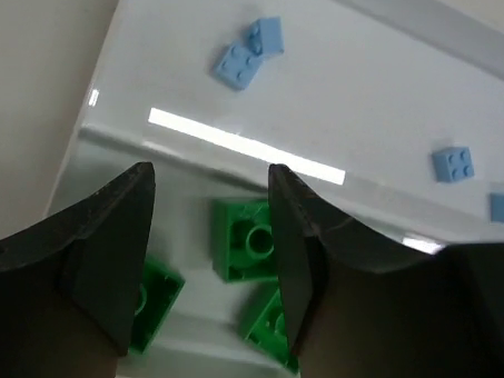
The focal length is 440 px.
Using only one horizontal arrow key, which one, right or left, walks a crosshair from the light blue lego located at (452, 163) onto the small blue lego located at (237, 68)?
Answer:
left
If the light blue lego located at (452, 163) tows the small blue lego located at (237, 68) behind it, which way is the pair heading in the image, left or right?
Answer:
right
